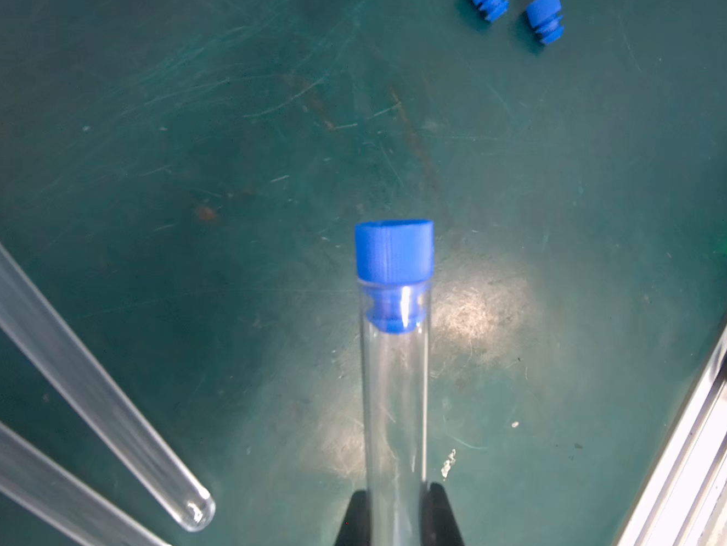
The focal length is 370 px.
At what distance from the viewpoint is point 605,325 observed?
20.4cm

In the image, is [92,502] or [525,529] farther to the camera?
[525,529]

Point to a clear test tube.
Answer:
(396, 412)

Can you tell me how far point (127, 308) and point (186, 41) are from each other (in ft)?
0.345

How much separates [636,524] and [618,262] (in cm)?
15.3

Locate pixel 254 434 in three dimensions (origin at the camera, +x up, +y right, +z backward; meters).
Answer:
(-0.067, -0.048, -0.170)

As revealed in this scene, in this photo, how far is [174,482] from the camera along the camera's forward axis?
0.164 meters

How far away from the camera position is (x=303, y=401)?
173 mm

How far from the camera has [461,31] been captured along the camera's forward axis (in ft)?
0.591

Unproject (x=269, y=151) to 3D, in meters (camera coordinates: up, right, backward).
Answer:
(0.050, -0.040, -0.166)

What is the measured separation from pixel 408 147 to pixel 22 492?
0.675 ft

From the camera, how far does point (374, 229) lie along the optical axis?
7.6 centimetres

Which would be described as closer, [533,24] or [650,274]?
[533,24]

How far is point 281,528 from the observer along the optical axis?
0.570ft

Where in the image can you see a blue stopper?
(393,257)

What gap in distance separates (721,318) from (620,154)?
0.417 feet

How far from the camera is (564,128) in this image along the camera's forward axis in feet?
0.634

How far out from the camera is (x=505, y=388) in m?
0.193

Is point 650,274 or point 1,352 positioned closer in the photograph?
point 1,352
